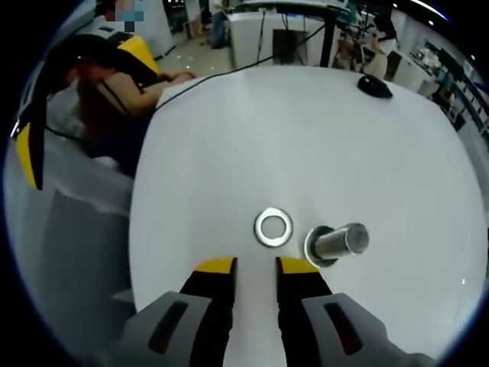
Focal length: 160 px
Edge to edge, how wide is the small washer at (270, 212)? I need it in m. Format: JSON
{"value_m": 0.034}
